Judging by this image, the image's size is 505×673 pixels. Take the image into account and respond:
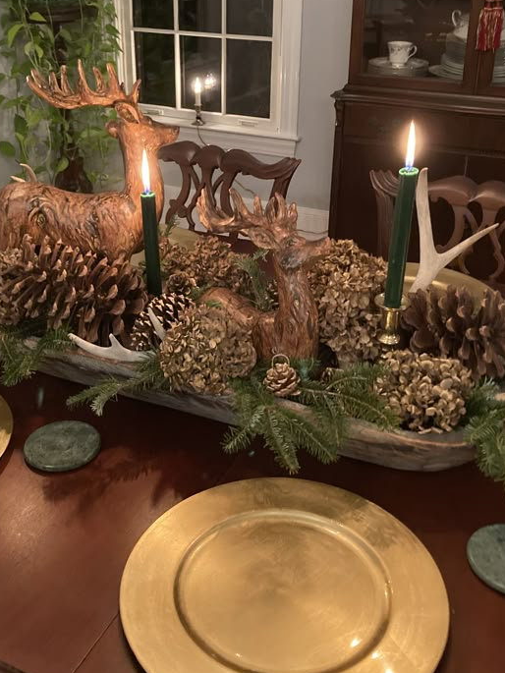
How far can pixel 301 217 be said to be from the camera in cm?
340

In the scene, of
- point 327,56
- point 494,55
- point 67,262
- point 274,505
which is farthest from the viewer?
point 327,56

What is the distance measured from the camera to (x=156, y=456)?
0.97 m

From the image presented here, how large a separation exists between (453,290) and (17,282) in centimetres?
58

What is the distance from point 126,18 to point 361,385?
3008 millimetres

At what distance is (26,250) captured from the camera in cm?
105

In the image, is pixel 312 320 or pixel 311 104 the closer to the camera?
pixel 312 320

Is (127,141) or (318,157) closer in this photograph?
(127,141)

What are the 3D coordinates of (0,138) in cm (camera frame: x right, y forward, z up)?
(-113, 321, 89)

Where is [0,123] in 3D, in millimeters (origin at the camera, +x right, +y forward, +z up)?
(-1124, 3188, 950)

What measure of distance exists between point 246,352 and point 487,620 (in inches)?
15.3

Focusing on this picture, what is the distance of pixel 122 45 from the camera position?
3.42 m

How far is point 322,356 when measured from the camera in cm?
103

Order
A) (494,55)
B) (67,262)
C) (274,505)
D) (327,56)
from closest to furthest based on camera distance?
1. (274,505)
2. (67,262)
3. (494,55)
4. (327,56)

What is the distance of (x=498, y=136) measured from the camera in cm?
261

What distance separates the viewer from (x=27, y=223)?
111cm

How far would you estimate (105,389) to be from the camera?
0.93 meters

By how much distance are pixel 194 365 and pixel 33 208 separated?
407 millimetres

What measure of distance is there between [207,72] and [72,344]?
268 centimetres

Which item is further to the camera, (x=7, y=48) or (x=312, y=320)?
(x=7, y=48)

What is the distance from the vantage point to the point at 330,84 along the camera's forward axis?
3085 mm

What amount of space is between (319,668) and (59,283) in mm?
587

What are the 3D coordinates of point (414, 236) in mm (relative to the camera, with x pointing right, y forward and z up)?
(611, 2822, 382)
